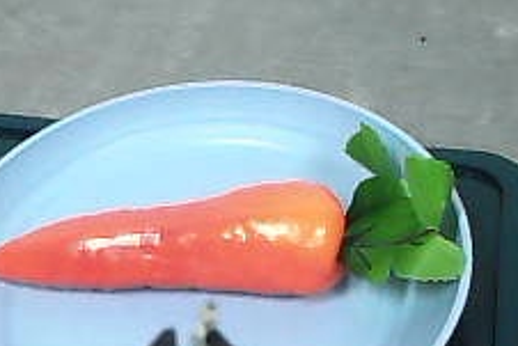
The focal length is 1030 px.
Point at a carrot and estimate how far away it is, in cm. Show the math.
Location: (264, 239)
Opposite edges: (12, 238), (340, 238)
Apparent size = 340 - 12 = 328 px
True size ≈ 12.5 cm
Depth = focal length · true size / apparent size = 1030 · 12.5 / 328 = 39.3 cm
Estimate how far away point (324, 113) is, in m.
0.430
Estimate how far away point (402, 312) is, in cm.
36.9
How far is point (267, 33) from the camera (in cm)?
53.1
